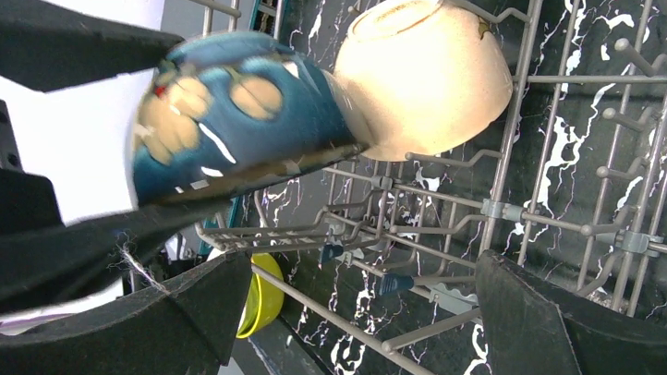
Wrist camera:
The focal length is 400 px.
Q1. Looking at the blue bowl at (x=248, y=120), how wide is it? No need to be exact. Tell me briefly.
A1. roughly 9 cm

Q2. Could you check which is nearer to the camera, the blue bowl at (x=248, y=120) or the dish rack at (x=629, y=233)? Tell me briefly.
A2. The blue bowl.

